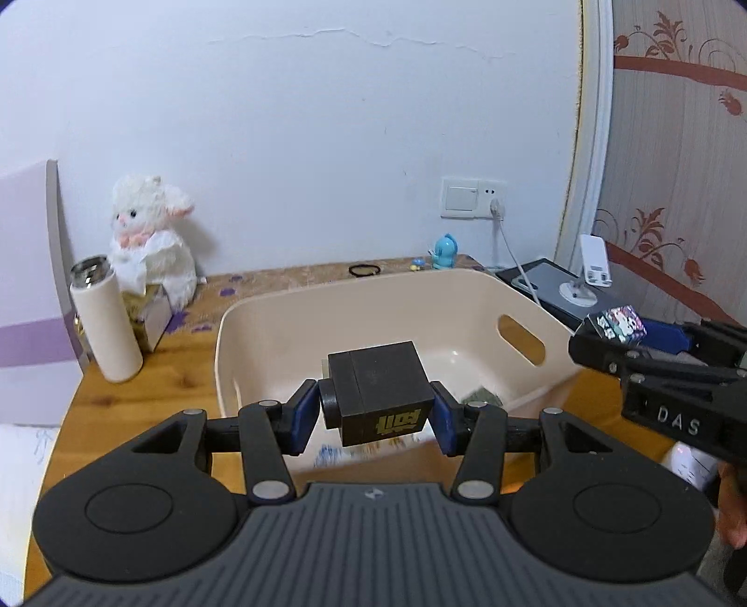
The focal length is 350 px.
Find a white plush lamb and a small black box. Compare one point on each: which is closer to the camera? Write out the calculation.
White plush lamb: pixel (149, 253), depth ≈ 43.3 cm
Small black box: pixel (379, 395), depth ≈ 12.9 cm
Compare the depths: 12.9 < 43.3
Answer: small black box
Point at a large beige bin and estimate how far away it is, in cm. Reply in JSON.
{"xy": [276, 340], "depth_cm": 34.4}
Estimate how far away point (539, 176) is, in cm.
75.1
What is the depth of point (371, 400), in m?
0.127
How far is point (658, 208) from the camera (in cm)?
59.6
